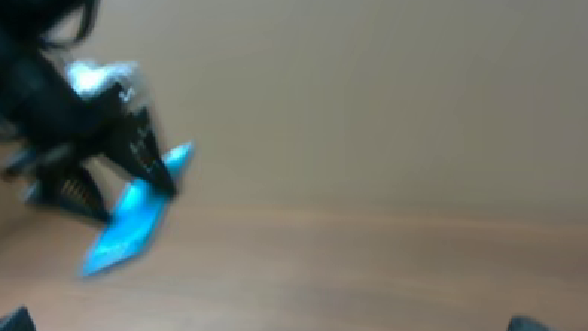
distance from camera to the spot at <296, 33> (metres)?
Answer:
approx. 0.650 metres
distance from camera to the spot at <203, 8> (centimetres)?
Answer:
approx. 70.0 centimetres
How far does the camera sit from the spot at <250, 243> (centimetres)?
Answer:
approx. 68.8 centimetres
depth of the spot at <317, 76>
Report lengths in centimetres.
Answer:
approx. 66.4 centimetres
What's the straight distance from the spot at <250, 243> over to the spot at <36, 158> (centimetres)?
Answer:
approx. 39.1 centimetres
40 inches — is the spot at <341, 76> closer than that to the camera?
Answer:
yep
